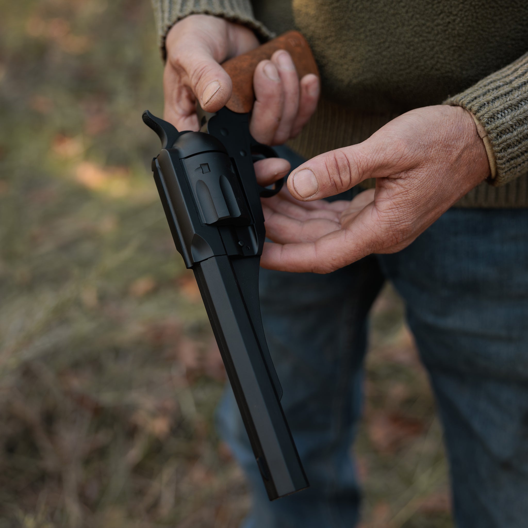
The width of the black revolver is 5.1 centimeters.
